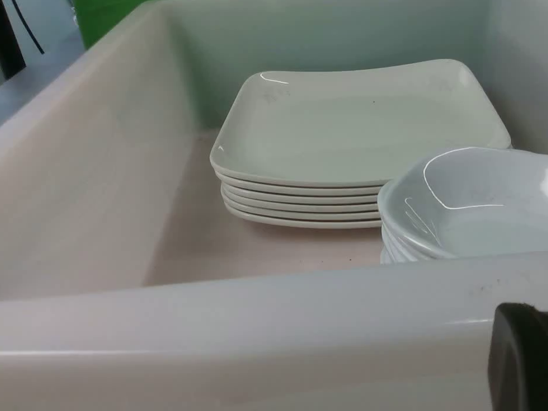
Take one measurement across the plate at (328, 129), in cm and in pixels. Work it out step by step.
Actual size ≈ 23.6 cm
Opposite edges: (218, 135), (498, 116)
Size in the image = √((498 - 218)² + (135 - 116)²) = 281 px
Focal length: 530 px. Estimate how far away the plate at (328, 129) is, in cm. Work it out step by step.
Distance from the camera = focal length · actual size / size in the image = 530 · 23.6 / 281 = 44.5 cm
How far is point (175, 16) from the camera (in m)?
0.560
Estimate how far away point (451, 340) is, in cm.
13.6
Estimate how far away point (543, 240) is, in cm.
27.5
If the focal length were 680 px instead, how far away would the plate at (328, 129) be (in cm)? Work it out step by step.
Distance from the camera = focal length · actual size / size in the image = 680 · 23.6 / 281 = 57.1 cm
